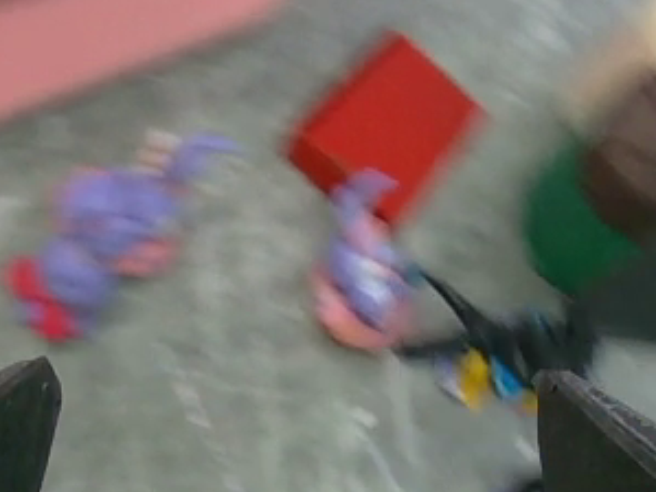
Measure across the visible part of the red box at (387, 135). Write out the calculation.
True span: about 7.9 cm
Edges: (338, 89), (433, 179)
Span in pixels = sqrt((433 - 338)^2 + (179 - 89)^2) = 131 px
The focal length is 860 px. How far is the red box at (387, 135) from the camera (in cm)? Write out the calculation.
Depth = focal length * true span / span in pixels = 860 * 7.9 / 131 = 51.9 cm
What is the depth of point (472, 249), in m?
0.549
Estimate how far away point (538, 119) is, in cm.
63.2
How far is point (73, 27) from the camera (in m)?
0.449
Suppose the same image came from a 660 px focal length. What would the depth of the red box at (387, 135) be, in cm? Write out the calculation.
Depth = focal length * true span / span in pixels = 660 * 7.9 / 131 = 39.8 cm
